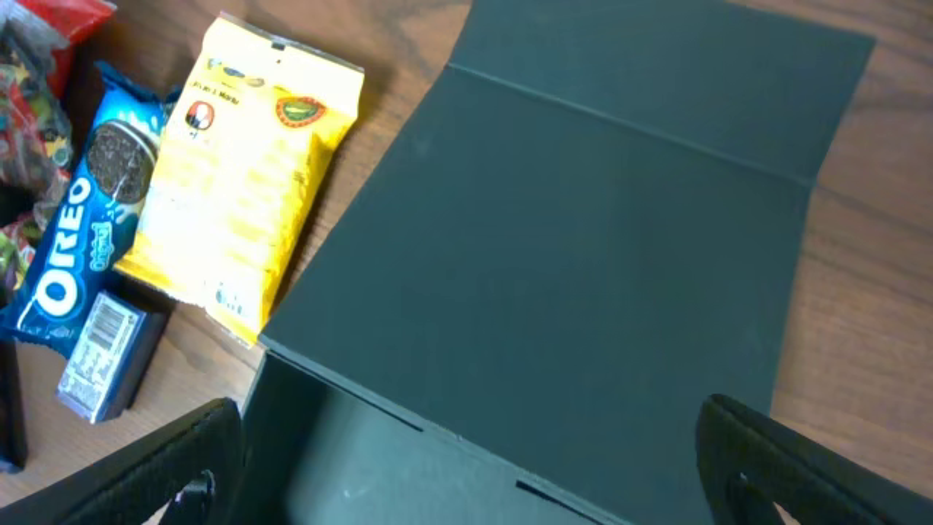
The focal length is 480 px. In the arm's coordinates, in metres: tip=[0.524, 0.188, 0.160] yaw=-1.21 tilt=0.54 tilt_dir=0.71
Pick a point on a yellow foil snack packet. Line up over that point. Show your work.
Yellow foil snack packet: at (264, 115)
Where the gripper would land: (511, 366)
Gap right in the image ≈ -0.146 m
Gap up in the image ≈ 0.129 m
Image right, in the arm's axes = (cos(yaw), sin(yaw)) = (cos(-1.21), sin(-1.21)) = (0.353, -0.936)
Image up, in the arm's axes = (-sin(yaw), cos(yaw)) = (0.936, 0.353)
Move = gap right × image right + gap up × image up = -0.146 × (0.353, -0.936) + 0.129 × (0.936, 0.353) = (0.069, 0.182) m
Goal = tip + move = (0.524, 0.188) + (0.069, 0.182) = (0.593, 0.370) m
Distance to move = √(0.069² + 0.182²) = 0.195 m
Lined up to begin with (within 0.02 m)? 0.195 ≥ 0.02, so no
